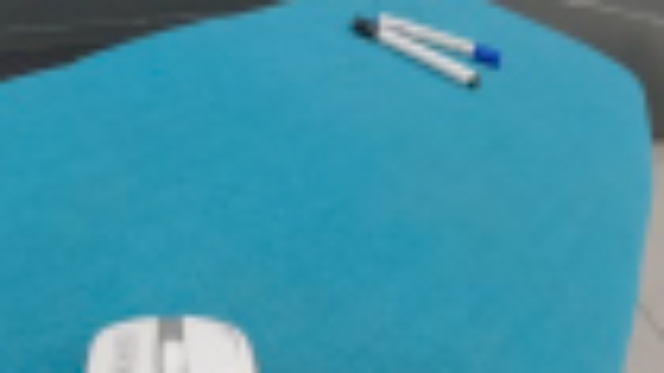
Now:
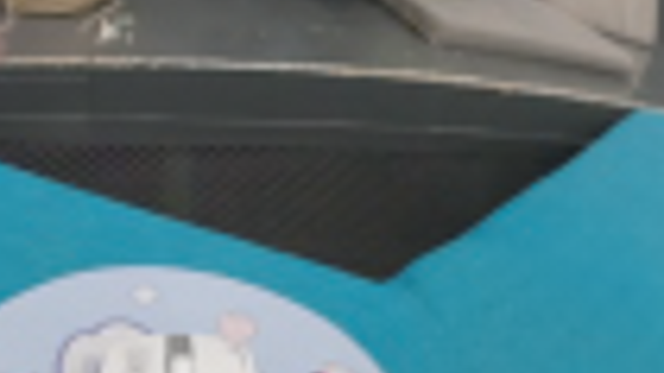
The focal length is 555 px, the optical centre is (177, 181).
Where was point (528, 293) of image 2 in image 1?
[66, 91]
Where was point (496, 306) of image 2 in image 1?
[28, 99]
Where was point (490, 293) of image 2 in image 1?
[30, 93]
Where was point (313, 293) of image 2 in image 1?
out of view
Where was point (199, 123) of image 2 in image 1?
out of view
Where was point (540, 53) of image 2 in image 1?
out of view
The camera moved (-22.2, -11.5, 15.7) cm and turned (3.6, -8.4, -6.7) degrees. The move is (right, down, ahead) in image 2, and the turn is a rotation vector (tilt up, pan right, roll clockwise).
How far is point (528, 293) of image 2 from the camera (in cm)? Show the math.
Match in image 1: (66, 91)
Lens distortion: too large to triangulate
Depth by eye ≈ 27.3 cm
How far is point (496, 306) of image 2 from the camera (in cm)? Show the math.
Match in image 1: (28, 99)
Lens distortion: too large to triangulate
Depth by eye ≈ 26.5 cm
